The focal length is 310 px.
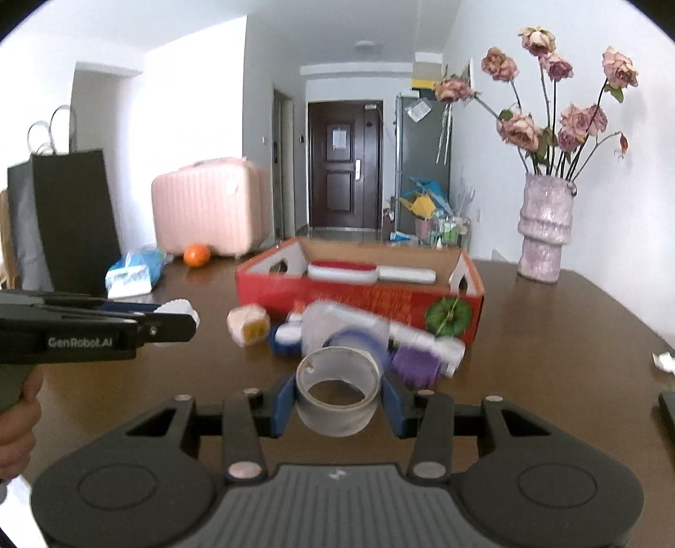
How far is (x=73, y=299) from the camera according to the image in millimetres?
169

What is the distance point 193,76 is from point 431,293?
11.247ft

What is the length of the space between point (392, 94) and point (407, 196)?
95.06 inches

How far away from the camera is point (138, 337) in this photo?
0.437 ft

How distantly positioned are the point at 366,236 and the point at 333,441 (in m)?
4.478

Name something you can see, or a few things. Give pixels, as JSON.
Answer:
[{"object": "clear open-ended jar", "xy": [338, 389]}]

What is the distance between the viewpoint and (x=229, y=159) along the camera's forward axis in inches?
27.82

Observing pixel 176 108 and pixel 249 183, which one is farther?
pixel 176 108

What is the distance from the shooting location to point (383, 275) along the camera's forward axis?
1.863 ft

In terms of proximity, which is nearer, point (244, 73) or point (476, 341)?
point (476, 341)

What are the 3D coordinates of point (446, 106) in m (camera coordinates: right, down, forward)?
(1.065, -1.981, 2.545)

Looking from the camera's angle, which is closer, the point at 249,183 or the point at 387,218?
the point at 249,183

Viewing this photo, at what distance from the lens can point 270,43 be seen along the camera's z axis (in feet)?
8.614

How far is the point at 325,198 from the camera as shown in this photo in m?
4.862

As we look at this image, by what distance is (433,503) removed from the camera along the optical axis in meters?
0.046

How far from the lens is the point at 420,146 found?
281.0 centimetres

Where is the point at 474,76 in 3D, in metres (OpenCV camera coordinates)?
(0.954, -1.613, 1.629)

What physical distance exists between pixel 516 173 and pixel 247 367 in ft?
4.837
